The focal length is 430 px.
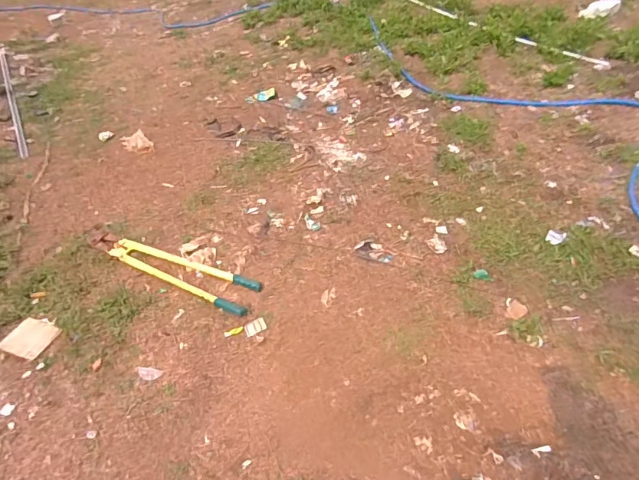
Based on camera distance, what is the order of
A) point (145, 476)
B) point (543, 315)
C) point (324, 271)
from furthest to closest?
1. point (324, 271)
2. point (543, 315)
3. point (145, 476)

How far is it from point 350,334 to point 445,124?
158.6cm

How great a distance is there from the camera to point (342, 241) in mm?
2039

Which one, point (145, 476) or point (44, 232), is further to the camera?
point (44, 232)

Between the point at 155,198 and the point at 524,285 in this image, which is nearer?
the point at 524,285

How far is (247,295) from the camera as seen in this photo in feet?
6.14

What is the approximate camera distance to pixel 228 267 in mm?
1998

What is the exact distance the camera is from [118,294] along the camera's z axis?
191.3 centimetres

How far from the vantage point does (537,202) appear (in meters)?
2.14

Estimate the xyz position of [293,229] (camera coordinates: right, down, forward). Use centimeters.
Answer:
(-12.7, -5.1, 213.0)

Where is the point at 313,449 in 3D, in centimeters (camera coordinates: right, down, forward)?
(-1.9, 68.1, 140.7)

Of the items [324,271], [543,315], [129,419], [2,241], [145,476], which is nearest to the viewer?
[145,476]

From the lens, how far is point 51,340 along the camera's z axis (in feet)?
5.71

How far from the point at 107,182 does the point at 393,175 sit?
165.8 centimetres

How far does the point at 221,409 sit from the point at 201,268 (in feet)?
2.30

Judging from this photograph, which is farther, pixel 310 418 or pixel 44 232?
pixel 44 232

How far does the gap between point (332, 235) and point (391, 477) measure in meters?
1.07

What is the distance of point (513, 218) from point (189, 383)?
161.4cm

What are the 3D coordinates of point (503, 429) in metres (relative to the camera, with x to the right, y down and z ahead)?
(0.590, 0.605, 1.397)

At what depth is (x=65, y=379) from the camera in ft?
5.34

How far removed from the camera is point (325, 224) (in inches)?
83.88

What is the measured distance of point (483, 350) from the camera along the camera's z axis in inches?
63.36

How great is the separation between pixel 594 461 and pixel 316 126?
2.27 m
